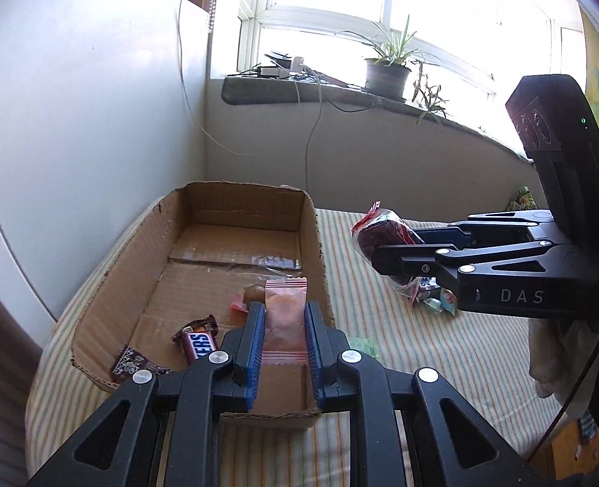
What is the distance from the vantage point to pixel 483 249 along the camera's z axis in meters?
0.103

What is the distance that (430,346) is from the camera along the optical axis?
22.3cm

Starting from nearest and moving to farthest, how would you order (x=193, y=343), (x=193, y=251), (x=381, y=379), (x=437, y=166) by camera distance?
(x=381, y=379) < (x=193, y=343) < (x=193, y=251) < (x=437, y=166)

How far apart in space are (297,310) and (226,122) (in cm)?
65.1

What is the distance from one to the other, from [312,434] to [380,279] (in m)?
0.198

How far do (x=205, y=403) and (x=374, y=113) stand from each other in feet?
2.386

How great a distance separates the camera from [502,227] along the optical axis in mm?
130

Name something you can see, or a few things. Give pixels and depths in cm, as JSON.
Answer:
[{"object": "pink sachet", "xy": [285, 320], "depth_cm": 11.8}, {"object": "cardboard box", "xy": [203, 255], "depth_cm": 27.8}]

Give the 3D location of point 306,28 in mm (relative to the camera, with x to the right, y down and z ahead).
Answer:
(59, -1150, 994)

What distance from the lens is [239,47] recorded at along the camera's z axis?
0.992 m

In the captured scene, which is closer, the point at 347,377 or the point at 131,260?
the point at 347,377

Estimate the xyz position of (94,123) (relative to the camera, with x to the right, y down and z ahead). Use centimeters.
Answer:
(-24.0, -14.4, 20.0)

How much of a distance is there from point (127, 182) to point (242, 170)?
0.426m

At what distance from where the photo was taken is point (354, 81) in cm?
119.8

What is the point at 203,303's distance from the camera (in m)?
0.227

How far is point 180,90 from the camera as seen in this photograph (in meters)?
0.422

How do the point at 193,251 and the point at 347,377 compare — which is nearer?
the point at 347,377

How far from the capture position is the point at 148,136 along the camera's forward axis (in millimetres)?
341
